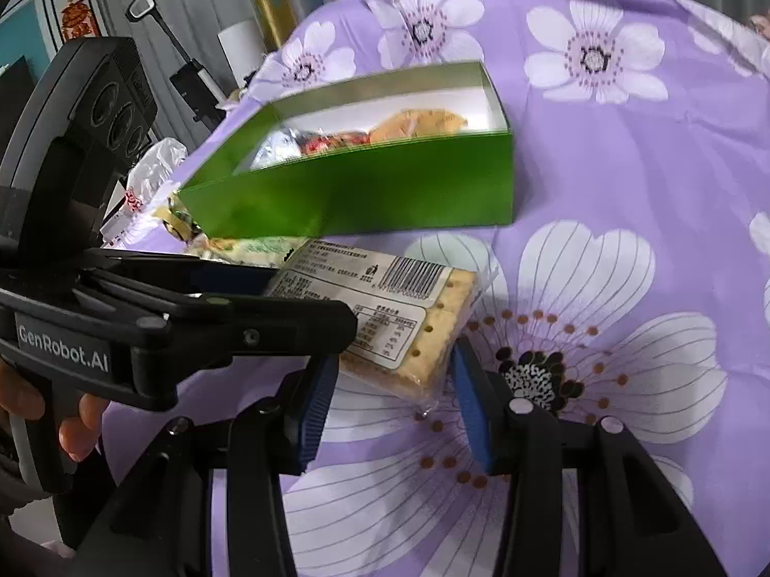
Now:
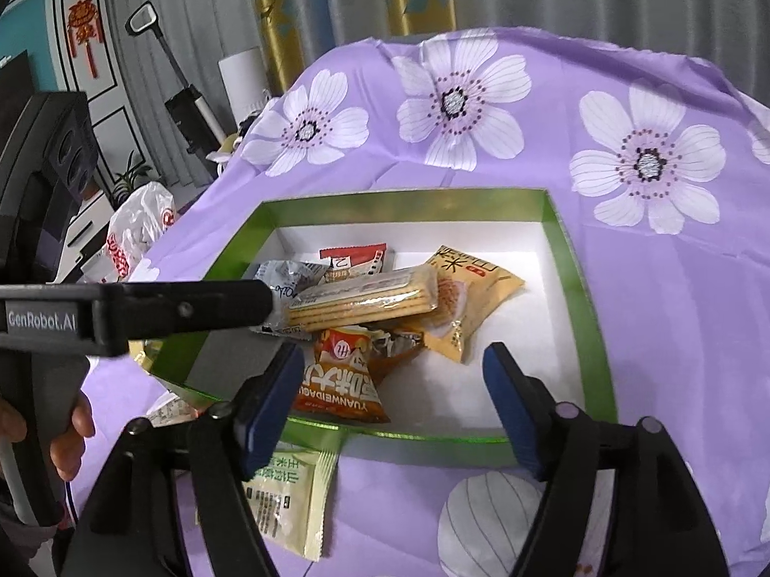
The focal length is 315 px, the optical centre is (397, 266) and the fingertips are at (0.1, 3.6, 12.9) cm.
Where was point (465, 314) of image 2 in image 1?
[415, 131]
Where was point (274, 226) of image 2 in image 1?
[277, 120]
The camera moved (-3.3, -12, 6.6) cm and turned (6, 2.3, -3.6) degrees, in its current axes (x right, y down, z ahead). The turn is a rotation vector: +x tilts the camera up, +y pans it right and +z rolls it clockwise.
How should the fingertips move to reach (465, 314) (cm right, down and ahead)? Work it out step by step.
Match in image 1: (415, 131)
Lens distortion: too large to triangulate
Depth by eye ≈ 20.8 cm
Right of the camera = (x - centre x) * depth / focal length = (465 - 397) * 20.8 / 315 = 4.5 cm
Down from the camera = (y - centre y) * depth / focal length = (314 - 266) * 20.8 / 315 = 3.2 cm
Offset = (right, down, depth) - fingertips = (4.5, 3.2, 20.8) - (0.1, 3.6, 12.9) = (4.4, -0.4, 7.9) cm
Between the fingers? no
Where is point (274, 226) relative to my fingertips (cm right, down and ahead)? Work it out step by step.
Match in image 1: (277, 120)
Lens distortion: too large to triangulate
Depth by eye ≈ 30.5 cm
Right of the camera ≈ -12.6 cm
Down from the camera ≈ -4.1 cm
Offset = (right, down, depth) - fingertips = (-12.6, -4.1, 30.5) - (0.1, 3.6, 12.9) = (-12.7, -7.7, 17.6) cm
Between the fingers? no
